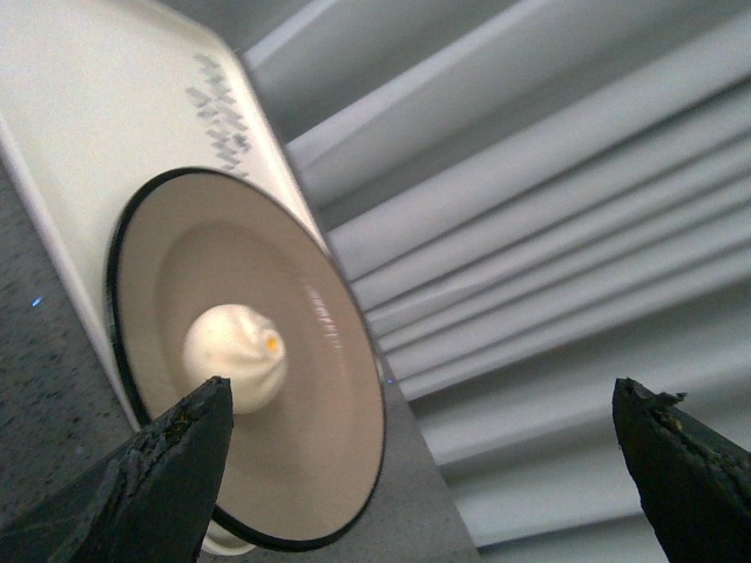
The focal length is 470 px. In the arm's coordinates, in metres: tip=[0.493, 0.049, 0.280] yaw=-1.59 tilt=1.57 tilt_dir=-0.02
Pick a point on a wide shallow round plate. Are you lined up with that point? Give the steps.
Wide shallow round plate: pixel (202, 241)
Going straight down, the gripper lands: below the picture
Gap right in the picture ≈ -0.022 m
Gap up in the picture ≈ 0.176 m
Picture right, in the arm's axes = (cos(yaw), sin(yaw)) = (cos(-1.59), sin(-1.59)) = (-0.019, -1.000)
Picture up, in the arm's axes = (-sin(yaw), cos(yaw)) = (1.000, -0.019)
Move = gap right · picture right + gap up · picture up = -0.022 · (-0.019, -1.000) + 0.176 · (1.000, -0.019) = (0.176, 0.019) m
New position = tip + move = (0.493, 0.049) + (0.176, 0.019) = (0.669, 0.068) m
Length of the move = √(0.176² + 0.019²) = 0.177 m
Lined up (within 0.02 m)? 0.177 ≥ 0.02, so no
